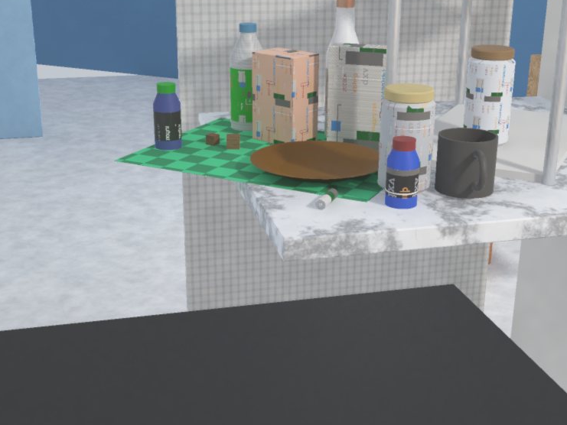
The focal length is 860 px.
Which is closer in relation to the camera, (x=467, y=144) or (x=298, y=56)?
(x=467, y=144)

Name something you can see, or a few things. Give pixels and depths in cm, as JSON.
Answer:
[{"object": "jar", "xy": [490, 89], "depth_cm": 132.0}, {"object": "bottle", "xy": [167, 118], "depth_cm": 135.3}, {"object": "mug", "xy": [466, 163], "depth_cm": 113.9}, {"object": "block", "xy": [213, 139], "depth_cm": 139.3}]

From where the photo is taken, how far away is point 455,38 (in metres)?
1.893

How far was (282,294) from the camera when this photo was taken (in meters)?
2.001

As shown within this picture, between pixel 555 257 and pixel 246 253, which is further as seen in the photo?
pixel 246 253

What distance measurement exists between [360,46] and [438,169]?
27.5cm

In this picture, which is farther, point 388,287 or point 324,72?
point 388,287

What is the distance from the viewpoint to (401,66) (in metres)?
1.885

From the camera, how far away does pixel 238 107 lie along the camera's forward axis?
147.9 centimetres

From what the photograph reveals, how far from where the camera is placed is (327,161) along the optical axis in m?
1.301

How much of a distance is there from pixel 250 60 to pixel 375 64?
0.233 metres

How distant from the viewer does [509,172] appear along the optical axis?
1239 millimetres

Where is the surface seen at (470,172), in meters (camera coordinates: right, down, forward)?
(0.249, -0.054, 1.142)

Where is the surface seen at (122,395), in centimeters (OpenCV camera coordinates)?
(-4.3, 4.9, 22.7)

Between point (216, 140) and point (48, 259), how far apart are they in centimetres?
152.7

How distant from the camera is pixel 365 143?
137.5cm

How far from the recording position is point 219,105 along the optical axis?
181.4 centimetres

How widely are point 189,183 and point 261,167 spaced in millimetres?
657
